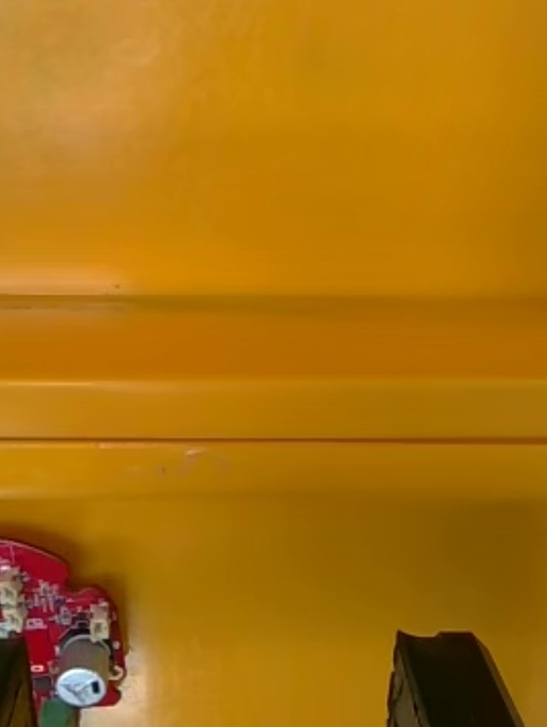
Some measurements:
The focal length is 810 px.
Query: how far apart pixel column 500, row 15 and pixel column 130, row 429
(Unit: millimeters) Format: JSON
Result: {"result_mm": 160}
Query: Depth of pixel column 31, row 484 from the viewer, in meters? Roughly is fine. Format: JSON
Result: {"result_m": 0.19}
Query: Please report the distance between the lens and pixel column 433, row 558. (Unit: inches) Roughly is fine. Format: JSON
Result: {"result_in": 11}
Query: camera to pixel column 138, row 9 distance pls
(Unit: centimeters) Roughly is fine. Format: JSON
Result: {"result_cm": 22}
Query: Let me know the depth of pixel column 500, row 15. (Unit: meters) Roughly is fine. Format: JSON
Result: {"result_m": 0.23}
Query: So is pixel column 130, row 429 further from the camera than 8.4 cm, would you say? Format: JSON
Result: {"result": true}
